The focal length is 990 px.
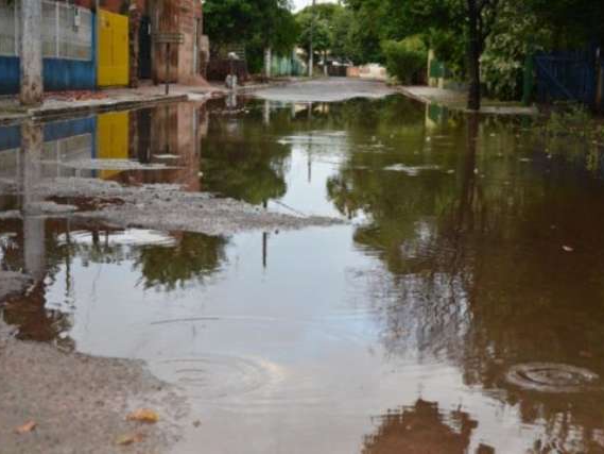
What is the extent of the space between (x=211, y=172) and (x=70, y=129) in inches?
305

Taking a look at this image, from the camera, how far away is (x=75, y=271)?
7017 millimetres

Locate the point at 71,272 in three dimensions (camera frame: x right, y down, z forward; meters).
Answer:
(-1.62, 0.32, 6.97)

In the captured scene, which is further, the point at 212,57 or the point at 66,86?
the point at 212,57

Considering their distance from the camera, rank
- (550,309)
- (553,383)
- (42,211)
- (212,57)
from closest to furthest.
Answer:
(553,383) < (550,309) < (42,211) < (212,57)

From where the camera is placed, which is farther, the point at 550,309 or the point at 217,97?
the point at 217,97

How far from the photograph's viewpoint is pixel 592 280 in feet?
23.9

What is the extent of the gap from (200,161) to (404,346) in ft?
31.4

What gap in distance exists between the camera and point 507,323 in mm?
6030

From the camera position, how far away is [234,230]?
8.69 meters

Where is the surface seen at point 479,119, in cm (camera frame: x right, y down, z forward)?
(527, -319, 2931)

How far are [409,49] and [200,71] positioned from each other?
22375mm

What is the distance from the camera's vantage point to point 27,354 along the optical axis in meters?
5.05

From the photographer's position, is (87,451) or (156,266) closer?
(87,451)

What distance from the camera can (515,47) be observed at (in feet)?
130

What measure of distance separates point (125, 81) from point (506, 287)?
35769 millimetres

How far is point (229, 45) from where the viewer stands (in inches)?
2635

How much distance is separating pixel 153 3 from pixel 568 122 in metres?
27.9

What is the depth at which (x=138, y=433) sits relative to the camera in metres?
4.07

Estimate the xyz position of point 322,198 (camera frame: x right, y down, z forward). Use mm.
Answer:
(227, -323, 11131)

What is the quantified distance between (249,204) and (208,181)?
197 cm

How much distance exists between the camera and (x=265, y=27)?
64.3 m

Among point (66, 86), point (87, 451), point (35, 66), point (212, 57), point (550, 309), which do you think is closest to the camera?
point (87, 451)
